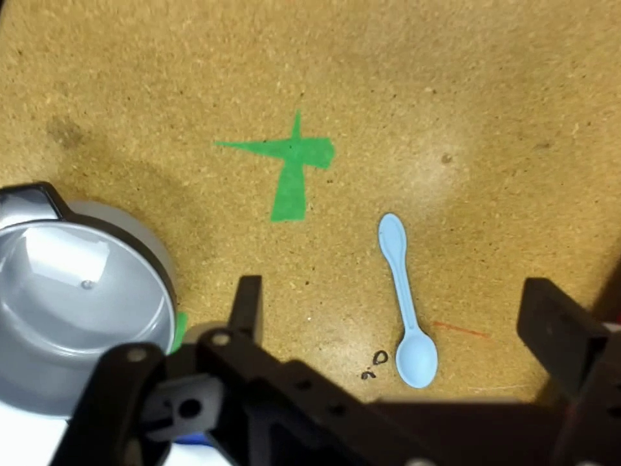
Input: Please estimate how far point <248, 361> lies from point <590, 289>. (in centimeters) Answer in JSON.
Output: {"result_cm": 37.1}
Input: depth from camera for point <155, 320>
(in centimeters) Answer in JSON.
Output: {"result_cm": 31.7}
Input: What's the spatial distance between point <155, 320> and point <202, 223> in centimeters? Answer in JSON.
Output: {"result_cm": 7.3}
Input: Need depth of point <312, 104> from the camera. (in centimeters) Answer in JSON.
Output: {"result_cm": 29.7}
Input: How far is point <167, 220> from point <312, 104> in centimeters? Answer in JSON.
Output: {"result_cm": 11.8}
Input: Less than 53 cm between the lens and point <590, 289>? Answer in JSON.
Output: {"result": true}
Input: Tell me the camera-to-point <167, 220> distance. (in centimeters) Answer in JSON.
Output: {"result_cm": 30.6}
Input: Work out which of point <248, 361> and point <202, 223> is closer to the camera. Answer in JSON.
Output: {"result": "point <248, 361>"}
